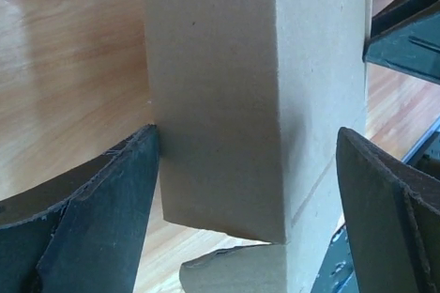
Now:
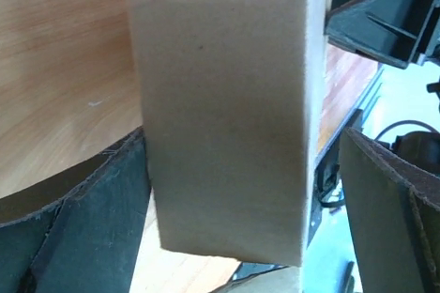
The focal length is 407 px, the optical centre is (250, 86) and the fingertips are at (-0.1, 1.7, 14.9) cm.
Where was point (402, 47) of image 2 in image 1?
out of view
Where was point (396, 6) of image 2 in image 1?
out of view
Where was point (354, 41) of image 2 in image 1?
[397, 67]
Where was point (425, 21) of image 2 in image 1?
out of view
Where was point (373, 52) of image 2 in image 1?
[421, 75]
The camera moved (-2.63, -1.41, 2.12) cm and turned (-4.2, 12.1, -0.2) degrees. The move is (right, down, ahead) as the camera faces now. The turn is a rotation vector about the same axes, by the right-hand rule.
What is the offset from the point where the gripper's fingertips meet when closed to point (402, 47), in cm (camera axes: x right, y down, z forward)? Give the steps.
Match in image 1: out of view, so can't triangulate
Estimated depth ≈ 30.7 cm
Right of the camera = (x - centre x) · depth / focal length = (402 - 250) · 30.7 / 407 = 11.5 cm
Down from the camera = (y - centre y) · depth / focal length = (47 - 86) · 30.7 / 407 = -2.9 cm
From the fingertips = (right, down, depth) - fingertips = (11.5, -2.9, 30.7) - (-0.1, 1.7, 14.9) = (11.6, -4.6, 15.8) cm
Would closing now pinch that exact spot? no
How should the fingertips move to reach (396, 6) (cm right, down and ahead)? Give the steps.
Match in image 1: out of view, so can't triangulate
Estimated depth ≈ 29.4 cm
Right of the camera = (x - centre x) · depth / focal length = (396 - 250) · 29.4 / 407 = 10.5 cm
Down from the camera = (y - centre y) · depth / focal length = (6 - 86) · 29.4 / 407 = -5.8 cm
From the fingertips = (right, down, depth) - fingertips = (10.5, -5.8, 29.4) - (-0.1, 1.7, 14.9) = (10.6, -7.5, 14.5) cm
Would closing now pinch that exact spot? no
